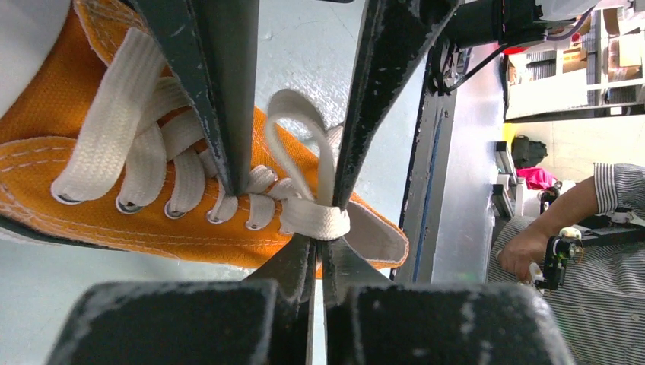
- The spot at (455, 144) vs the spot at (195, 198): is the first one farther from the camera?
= yes
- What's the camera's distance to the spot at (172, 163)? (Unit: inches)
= 4.4
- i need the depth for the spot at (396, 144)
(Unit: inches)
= 14.6
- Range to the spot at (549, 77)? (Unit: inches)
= 144.0
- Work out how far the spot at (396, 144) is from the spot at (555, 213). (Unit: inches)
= 26.4
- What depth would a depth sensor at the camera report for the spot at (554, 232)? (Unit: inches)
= 31.1
